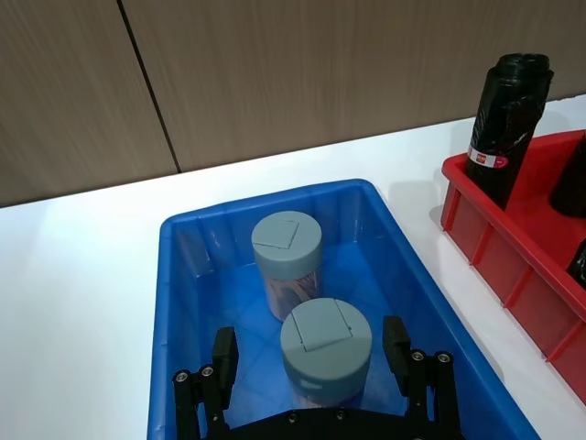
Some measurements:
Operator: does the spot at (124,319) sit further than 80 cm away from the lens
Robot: No.
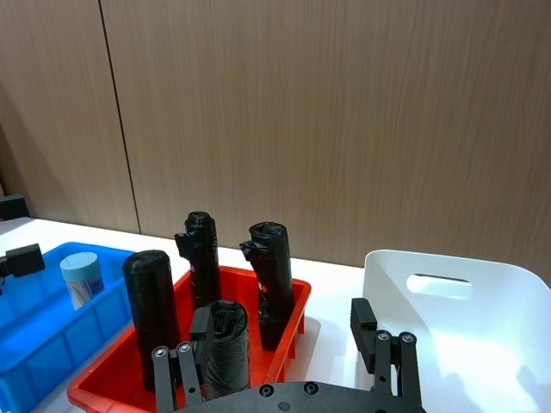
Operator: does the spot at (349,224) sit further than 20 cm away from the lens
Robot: Yes.
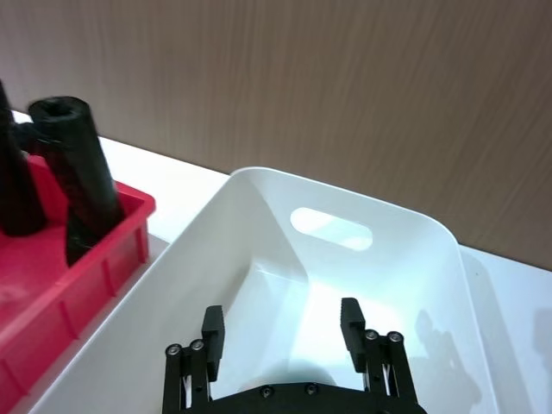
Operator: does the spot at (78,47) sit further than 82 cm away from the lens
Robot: No.
